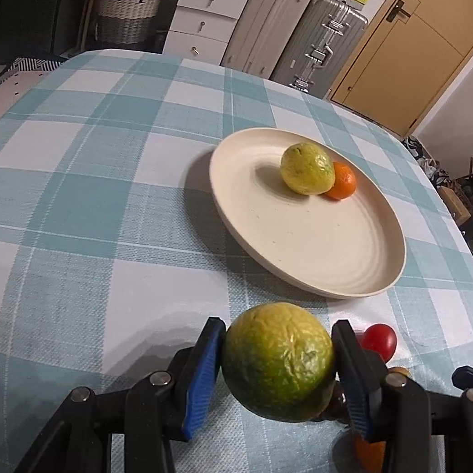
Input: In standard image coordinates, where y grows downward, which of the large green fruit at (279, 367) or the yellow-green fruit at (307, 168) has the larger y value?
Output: the large green fruit
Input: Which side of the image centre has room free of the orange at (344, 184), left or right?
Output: left
